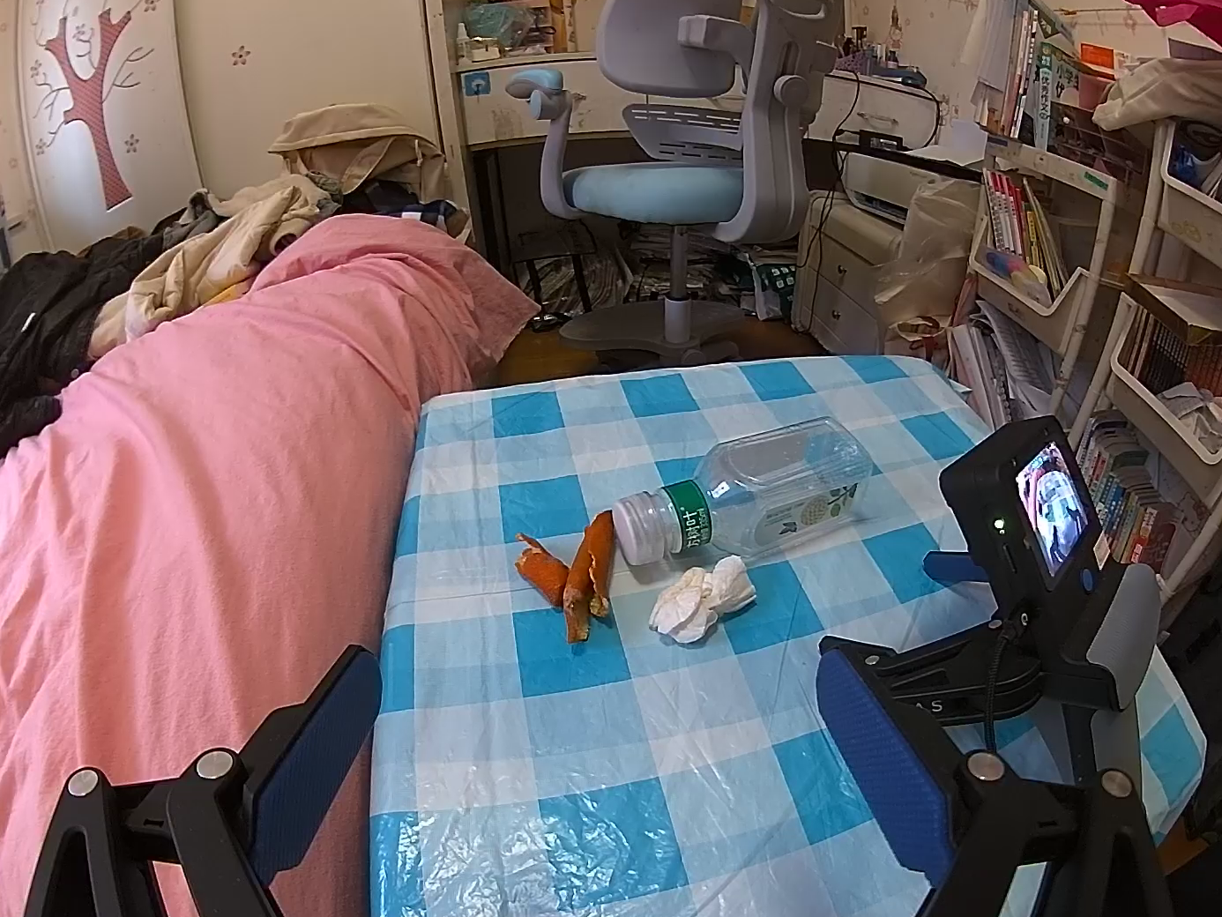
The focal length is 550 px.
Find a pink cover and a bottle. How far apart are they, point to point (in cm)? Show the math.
Pink cover: pixel (156, 576), depth ≈ 24.8 cm
Bottle: pixel (768, 492), depth ≈ 28.8 cm
Offset across the image ≈ 36.4 cm
Depth offset = 28.8 - 24.8 = 4.0 cm
Straight-line distance = √(offset across the image² + depth offset²) = √(36.4² + 4.0²) = 36.6 cm
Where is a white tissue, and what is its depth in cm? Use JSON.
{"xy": [689, 607], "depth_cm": 27.0}
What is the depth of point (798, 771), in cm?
21.6
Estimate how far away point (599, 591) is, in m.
0.280
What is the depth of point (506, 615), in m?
0.291
